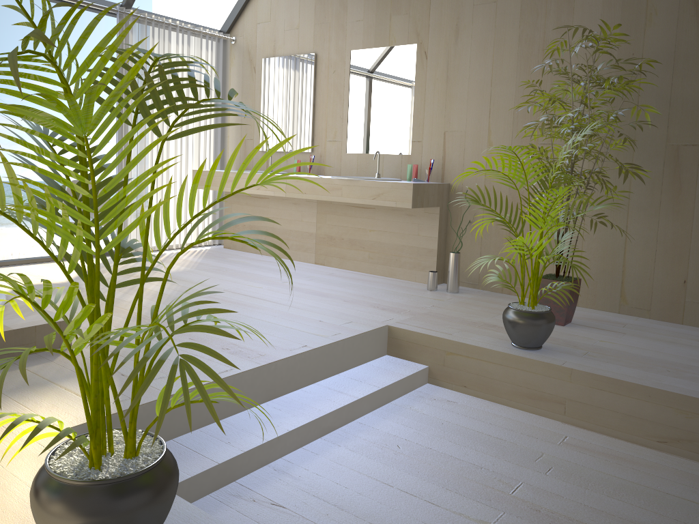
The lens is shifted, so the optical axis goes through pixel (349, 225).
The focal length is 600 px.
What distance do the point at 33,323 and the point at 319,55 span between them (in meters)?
3.47

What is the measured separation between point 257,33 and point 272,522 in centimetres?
479

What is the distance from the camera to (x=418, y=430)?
2650 mm

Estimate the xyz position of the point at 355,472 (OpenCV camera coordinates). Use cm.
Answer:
(2, 92, 226)

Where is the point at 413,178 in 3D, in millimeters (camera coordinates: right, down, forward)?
(479, -356, 4539)

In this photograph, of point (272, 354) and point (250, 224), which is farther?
point (250, 224)

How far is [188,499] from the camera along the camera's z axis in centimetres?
200

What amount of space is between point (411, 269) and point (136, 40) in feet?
9.93

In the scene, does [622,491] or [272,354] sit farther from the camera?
[272,354]

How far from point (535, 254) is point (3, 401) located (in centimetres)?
230

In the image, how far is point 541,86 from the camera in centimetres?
414

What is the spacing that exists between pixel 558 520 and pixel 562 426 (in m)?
0.80

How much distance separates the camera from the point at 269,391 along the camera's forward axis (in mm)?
2656

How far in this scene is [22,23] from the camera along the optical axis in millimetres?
1289

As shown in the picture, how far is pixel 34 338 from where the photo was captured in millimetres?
2628

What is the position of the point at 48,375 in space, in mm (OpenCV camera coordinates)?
(-1187, 592, 2386)

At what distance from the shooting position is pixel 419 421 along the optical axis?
274 centimetres

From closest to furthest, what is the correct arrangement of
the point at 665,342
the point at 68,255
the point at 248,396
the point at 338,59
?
the point at 68,255 < the point at 248,396 < the point at 665,342 < the point at 338,59

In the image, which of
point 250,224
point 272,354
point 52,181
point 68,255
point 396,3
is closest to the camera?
point 52,181

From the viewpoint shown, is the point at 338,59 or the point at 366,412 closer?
the point at 366,412

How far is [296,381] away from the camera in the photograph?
9.17 ft

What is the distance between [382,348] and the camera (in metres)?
3.35

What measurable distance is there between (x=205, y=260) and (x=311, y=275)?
1.08 m
